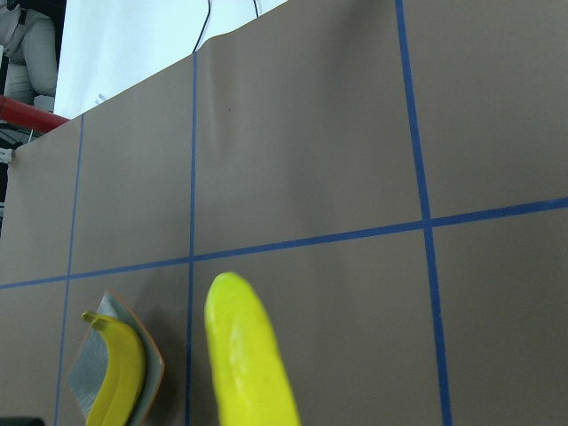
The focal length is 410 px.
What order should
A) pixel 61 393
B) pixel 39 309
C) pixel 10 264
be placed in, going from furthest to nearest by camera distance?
pixel 10 264 → pixel 39 309 → pixel 61 393

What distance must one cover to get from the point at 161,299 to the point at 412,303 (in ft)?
1.485

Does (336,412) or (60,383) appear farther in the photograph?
(60,383)

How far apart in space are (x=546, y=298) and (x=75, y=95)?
135.3 centimetres

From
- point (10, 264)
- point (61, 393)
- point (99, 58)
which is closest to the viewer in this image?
point (61, 393)

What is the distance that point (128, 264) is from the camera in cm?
80.7

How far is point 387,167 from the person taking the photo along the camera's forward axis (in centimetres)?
52.3

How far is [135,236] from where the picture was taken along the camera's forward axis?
2.655ft

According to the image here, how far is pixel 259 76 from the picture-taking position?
684 mm

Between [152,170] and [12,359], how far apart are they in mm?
646

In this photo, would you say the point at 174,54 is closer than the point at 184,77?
No

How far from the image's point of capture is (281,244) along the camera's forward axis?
59.9 cm

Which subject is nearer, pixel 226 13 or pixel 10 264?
pixel 226 13

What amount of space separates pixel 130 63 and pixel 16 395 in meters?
0.893

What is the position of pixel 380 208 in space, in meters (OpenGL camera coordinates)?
(0.122, 0.005, -0.519)

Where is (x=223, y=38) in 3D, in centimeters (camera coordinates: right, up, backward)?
(-11.2, 31.9, -75.4)

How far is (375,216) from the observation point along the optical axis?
1.707ft

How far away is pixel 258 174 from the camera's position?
64.9 centimetres

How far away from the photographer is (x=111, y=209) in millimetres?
873

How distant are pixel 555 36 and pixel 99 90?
3.759 ft

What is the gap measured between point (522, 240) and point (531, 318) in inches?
3.05

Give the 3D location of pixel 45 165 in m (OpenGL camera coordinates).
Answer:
(-0.637, 0.123, -1.092)

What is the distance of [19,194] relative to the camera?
1.157 metres
